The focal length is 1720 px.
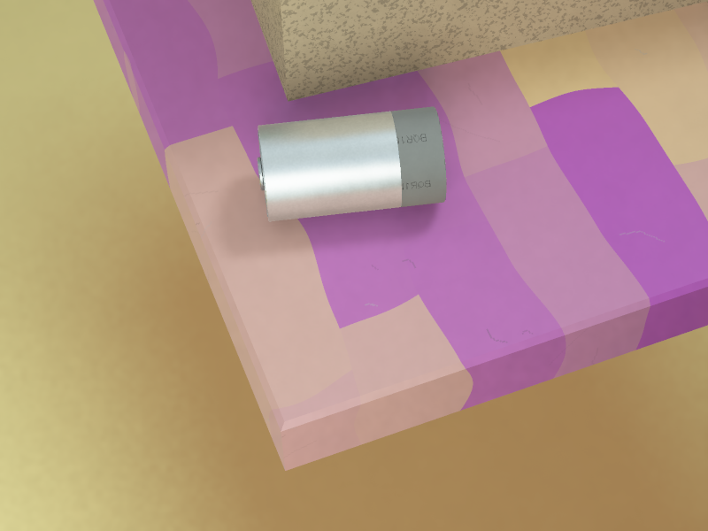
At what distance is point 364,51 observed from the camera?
24.30 inches

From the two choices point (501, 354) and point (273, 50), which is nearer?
point (501, 354)

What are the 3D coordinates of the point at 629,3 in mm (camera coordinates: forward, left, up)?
(639, -102, 98)

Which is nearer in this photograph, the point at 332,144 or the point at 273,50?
the point at 332,144

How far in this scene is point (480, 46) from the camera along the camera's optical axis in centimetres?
63.4

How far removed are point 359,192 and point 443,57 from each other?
0.274 ft

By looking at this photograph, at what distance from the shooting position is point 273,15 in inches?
23.91

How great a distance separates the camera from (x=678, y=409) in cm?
143.3

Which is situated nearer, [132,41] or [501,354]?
[501,354]

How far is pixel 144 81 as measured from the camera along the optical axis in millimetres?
634

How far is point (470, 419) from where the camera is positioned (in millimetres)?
1431

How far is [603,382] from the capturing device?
57.05 inches

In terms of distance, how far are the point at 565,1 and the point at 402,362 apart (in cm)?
15.7

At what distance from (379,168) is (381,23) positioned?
0.211 feet

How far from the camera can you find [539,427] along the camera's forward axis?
56.12 inches

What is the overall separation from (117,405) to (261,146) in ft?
2.963

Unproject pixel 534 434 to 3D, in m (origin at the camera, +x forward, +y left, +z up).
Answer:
(1.422, -0.150, -0.139)

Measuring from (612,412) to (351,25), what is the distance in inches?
34.66

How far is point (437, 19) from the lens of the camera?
2.017ft

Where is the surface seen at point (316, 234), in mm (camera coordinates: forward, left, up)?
(591, 13, 10)

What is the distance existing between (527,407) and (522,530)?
0.374 ft
